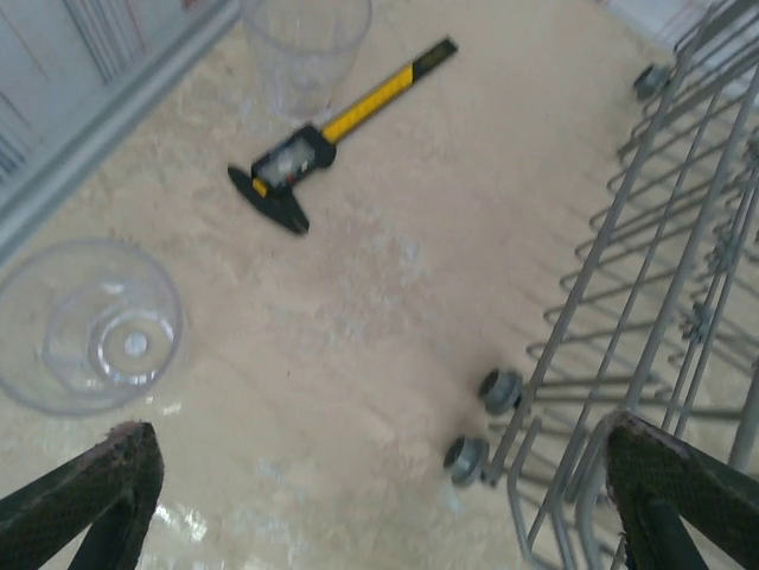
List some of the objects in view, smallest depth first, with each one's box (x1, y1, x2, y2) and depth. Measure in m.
- gray dish rack: [445, 0, 759, 570], 0.200 m
- clear plastic cup: [240, 0, 372, 126], 0.283 m
- clear plastic cup: [0, 239, 183, 416], 0.291 m
- yellow black digital caliper: [228, 38, 458, 235], 0.329 m

